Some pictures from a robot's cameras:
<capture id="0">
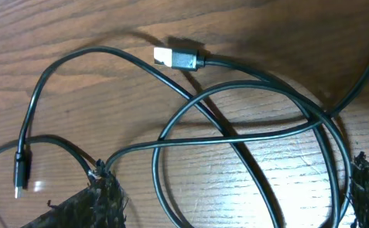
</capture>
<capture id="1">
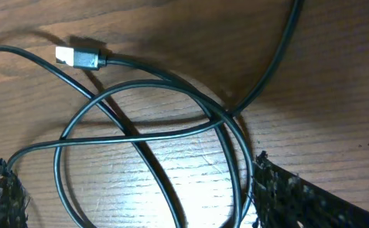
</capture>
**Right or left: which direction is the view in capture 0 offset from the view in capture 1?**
left

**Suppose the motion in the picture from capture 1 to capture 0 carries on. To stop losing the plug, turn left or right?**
right

